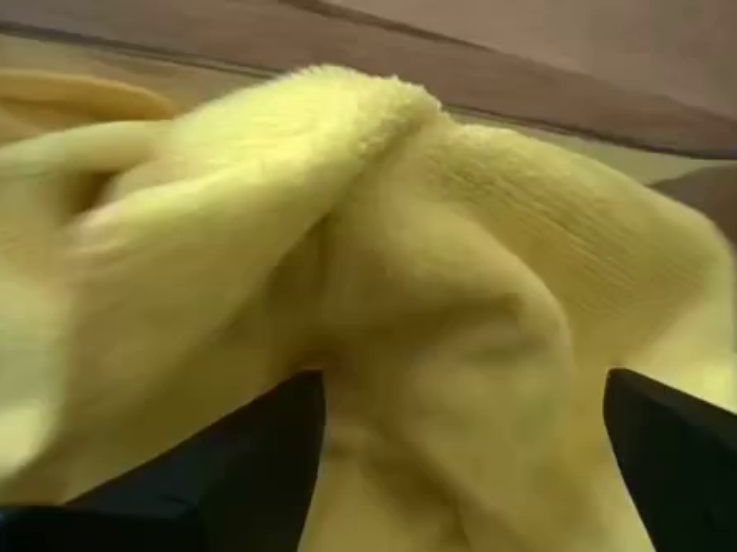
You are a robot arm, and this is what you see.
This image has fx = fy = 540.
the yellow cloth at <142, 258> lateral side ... Left.
